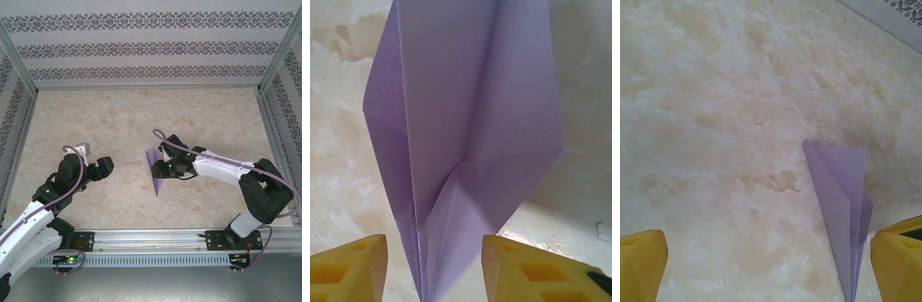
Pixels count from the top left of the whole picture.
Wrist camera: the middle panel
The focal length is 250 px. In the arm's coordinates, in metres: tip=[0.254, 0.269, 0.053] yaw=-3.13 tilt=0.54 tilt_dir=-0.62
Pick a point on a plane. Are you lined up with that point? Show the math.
Plane: at (465, 126)
Going straight down, the gripper lands at: (464, 214)
Error right in the picture ≈ 0.001 m
Error up in the picture ≈ 0.044 m
Picture right, in the arm's axes = (cos(yaw), sin(yaw)) = (cos(-3.13), sin(-3.13)) = (-1.000, -0.012)
Picture up, in the arm's axes = (-sin(yaw), cos(yaw)) = (0.012, -1.000)
Move = error right · picture right + error up · picture up = 0.001 · (-1.000, -0.012) + 0.044 · (0.012, -1.000) = (0.000, -0.044) m
Target = tip + move = (0.254, 0.269) + (0.000, -0.044) = (0.254, 0.225) m
Distance to move = √(0.000² + (-0.044)²) = 0.044 m
Lined up (within 0.02 m)? 0.044 ≥ 0.02, so no
